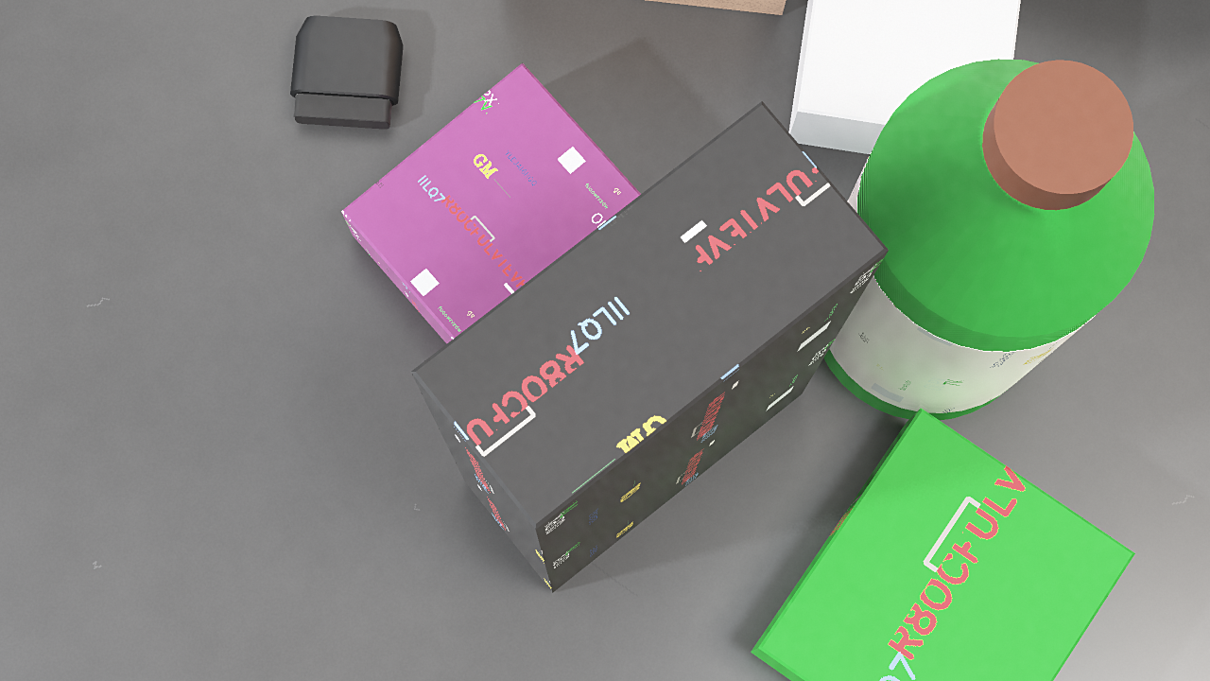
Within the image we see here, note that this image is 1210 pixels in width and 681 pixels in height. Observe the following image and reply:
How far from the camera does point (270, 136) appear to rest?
0.61m

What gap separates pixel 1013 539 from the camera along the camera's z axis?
1.822 feet

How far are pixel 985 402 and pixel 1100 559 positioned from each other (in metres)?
0.06

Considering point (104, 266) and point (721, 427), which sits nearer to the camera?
point (721, 427)

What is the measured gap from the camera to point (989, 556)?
1.819 ft

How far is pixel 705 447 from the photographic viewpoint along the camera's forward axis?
51.9cm

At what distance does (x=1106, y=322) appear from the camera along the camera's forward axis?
1.959ft

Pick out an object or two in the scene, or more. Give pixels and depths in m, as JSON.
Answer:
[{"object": "box", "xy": [651, 345], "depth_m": 0.412}, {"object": "bottle", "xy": [992, 232], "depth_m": 0.446}]

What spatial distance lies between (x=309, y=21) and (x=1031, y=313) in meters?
0.26

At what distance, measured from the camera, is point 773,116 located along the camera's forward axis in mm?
423

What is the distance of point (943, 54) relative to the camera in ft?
1.91

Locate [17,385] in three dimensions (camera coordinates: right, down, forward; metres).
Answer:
(-0.177, 0.014, 0.591)

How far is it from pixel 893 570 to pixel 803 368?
0.241ft

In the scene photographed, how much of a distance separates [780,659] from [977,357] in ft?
0.36

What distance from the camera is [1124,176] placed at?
454mm

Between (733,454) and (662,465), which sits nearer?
(662,465)

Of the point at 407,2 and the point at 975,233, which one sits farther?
the point at 407,2

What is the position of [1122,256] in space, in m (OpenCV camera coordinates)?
(0.122, -0.020, 0.463)
